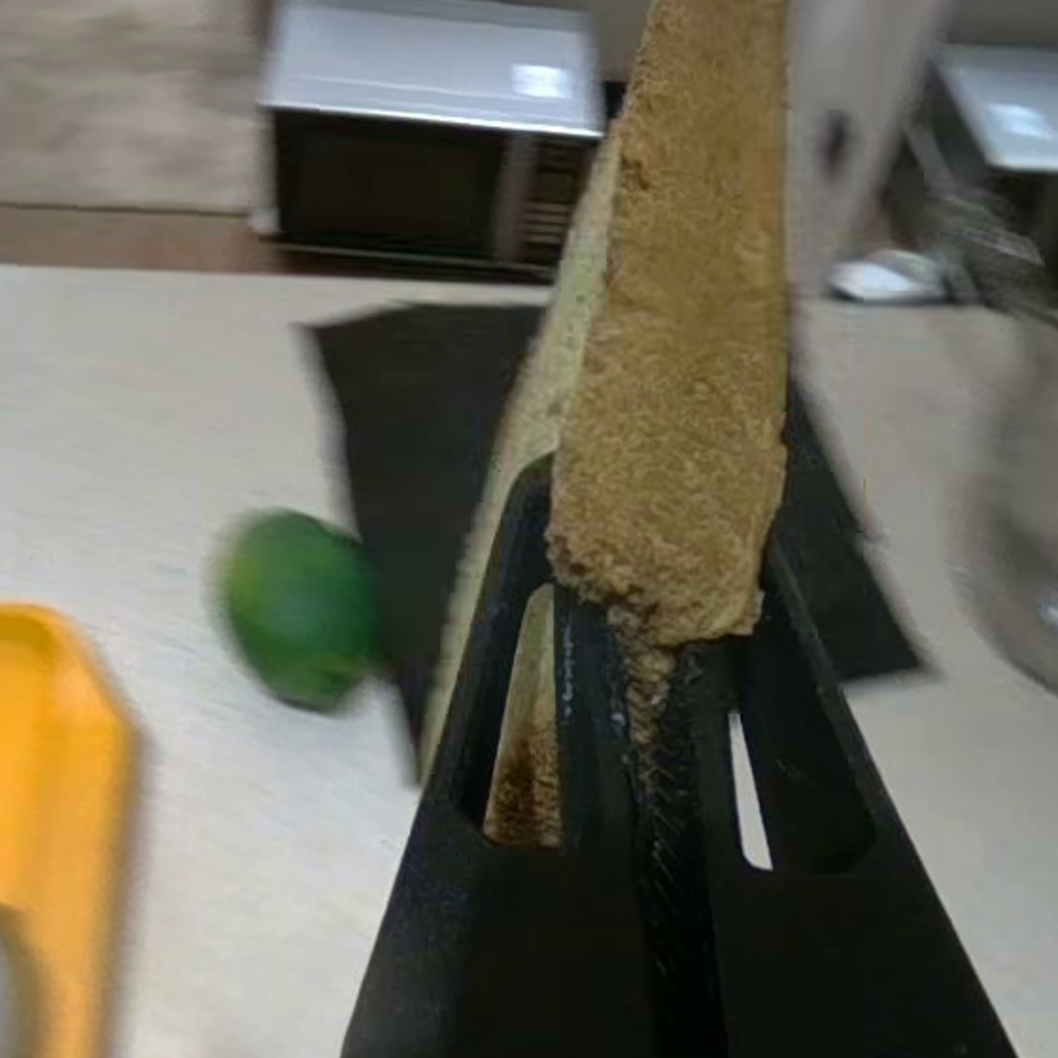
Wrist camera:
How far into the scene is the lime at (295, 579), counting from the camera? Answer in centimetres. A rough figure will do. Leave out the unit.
49
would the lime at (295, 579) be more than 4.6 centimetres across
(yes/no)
Yes
